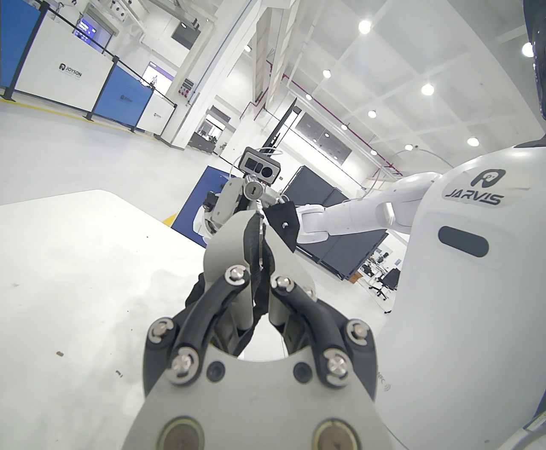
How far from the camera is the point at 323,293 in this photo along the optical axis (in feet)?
10.55

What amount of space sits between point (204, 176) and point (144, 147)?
3.59 m

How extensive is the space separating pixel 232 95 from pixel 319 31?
3260 millimetres

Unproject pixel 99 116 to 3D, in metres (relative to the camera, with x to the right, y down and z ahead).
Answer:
(-3.159, -2.189, 3.786)

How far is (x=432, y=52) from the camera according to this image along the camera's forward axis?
298.9 centimetres

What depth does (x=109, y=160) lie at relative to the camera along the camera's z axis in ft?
8.12

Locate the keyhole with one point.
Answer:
(253, 190)

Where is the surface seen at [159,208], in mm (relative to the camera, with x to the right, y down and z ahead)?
(-1128, -228, 2254)

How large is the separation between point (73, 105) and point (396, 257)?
25.650 ft

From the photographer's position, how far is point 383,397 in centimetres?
27.2

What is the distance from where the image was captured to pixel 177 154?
5.22 m

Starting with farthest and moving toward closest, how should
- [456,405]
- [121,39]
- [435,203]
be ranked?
1. [121,39]
2. [435,203]
3. [456,405]

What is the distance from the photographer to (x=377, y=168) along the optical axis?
7.01 metres

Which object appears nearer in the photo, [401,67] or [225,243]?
[225,243]

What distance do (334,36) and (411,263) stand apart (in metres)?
5.75

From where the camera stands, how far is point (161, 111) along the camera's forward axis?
15.461ft

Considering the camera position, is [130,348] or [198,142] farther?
[198,142]

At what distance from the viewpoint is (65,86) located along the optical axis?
2624 mm
